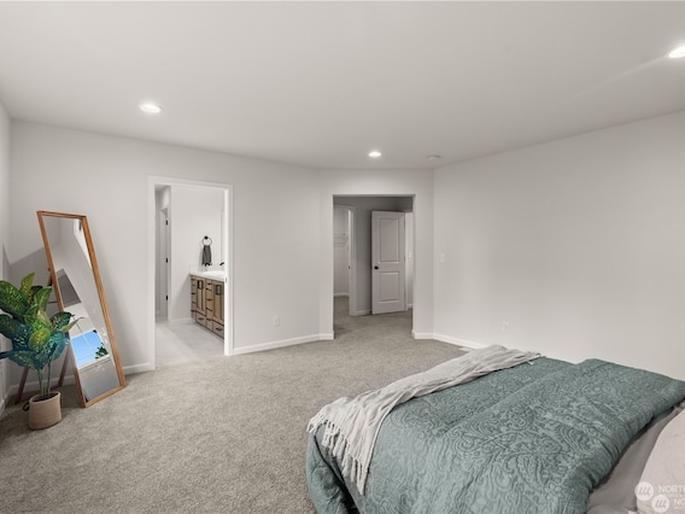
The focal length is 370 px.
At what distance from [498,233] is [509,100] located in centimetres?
199

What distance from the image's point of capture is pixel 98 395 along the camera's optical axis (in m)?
3.14

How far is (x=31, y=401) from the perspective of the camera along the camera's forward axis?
2.65 metres

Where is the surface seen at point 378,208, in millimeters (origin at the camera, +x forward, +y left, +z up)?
(7482, -726, 993)

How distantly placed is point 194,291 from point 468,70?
5575 millimetres

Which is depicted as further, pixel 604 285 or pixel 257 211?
pixel 257 211

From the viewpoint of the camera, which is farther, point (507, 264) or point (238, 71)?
point (507, 264)

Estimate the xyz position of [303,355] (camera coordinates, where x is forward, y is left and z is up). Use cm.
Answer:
(446, 47, -119)

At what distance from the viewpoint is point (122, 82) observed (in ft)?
8.46

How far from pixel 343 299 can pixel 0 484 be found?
7.41 meters

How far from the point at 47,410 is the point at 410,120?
12.0 ft

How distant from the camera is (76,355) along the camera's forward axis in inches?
122

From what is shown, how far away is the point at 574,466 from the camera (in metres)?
1.18

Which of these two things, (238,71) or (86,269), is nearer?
(238,71)

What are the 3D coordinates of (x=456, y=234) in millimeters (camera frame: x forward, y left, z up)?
(5041, -1565, 306)

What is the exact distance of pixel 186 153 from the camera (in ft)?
13.6

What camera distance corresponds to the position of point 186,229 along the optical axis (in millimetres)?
6639

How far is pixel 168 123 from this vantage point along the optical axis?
11.1ft

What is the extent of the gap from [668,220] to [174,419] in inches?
174

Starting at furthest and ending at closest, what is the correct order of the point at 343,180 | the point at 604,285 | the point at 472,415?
the point at 343,180, the point at 604,285, the point at 472,415

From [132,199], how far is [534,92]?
383cm

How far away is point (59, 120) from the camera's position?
10.8 ft

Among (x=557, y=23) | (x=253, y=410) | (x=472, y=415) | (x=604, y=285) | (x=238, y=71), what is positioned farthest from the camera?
(x=604, y=285)
